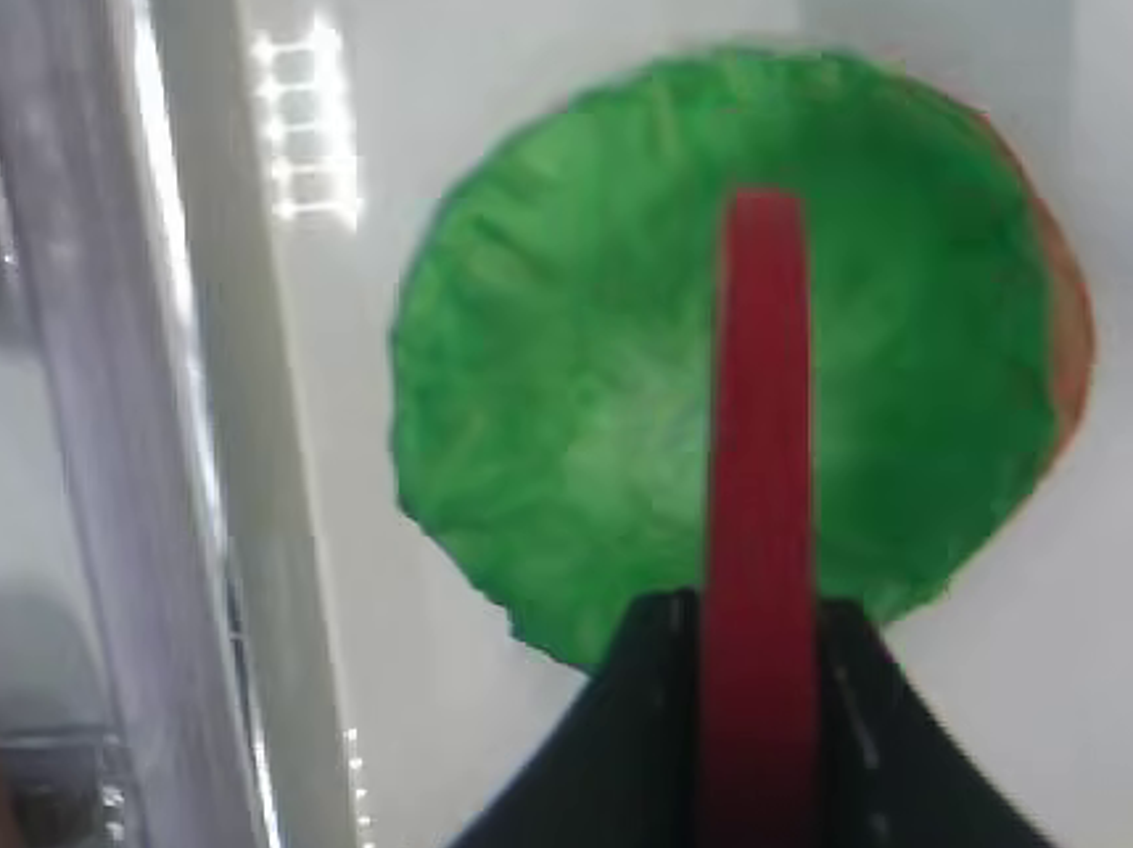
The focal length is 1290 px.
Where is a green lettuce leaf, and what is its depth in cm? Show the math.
Location: (579, 381)
Opposite edges: (393, 402), (1063, 289)
Span in the image = sqrt((1063 - 393)^2 + (402 - 289)^2) = 679 px
Actual span: about 11.9 cm
Distance = focal length * actual span / span in the image = 1290 * 11.9 / 679 = 22.6 cm
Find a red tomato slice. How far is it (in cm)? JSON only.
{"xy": [759, 463], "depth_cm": 10.0}
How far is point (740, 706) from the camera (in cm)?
9.0
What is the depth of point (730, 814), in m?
0.09
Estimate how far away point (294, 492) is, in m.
0.25
